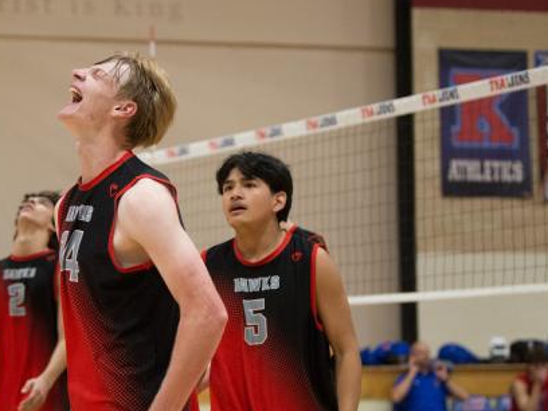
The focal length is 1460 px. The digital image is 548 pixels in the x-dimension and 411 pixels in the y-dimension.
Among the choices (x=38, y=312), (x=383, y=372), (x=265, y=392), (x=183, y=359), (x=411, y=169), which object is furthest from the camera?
(x=411, y=169)

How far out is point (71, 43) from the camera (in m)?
18.5

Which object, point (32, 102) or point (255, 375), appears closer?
point (255, 375)

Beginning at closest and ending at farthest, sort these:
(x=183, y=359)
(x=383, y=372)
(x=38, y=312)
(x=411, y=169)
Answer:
(x=183, y=359) < (x=38, y=312) < (x=383, y=372) < (x=411, y=169)

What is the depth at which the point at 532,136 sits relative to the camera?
773 inches

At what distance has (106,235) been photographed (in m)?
3.72

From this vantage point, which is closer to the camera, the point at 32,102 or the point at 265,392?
the point at 265,392

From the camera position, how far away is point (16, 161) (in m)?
18.1

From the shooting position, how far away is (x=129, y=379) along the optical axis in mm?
3716

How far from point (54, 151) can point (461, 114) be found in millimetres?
5357

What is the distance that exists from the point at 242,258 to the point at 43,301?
2055 millimetres

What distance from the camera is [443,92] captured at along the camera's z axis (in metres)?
9.66

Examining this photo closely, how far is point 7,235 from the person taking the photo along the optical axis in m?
18.1

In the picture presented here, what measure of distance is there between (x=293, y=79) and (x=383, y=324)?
3.45m

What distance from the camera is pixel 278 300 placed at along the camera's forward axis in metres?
5.32

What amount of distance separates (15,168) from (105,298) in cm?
1465

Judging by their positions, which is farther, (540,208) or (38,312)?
(540,208)

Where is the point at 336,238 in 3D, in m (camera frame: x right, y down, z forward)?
(0.79, 0.42, 18.56)

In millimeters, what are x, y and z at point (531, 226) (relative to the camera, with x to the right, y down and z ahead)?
(3413, 281, 19727)

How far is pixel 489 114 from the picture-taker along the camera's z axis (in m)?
19.5

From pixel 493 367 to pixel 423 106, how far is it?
8193 mm

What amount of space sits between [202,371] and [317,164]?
14991mm

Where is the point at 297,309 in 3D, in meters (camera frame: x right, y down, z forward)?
(0.08, 0.38, 5.29)
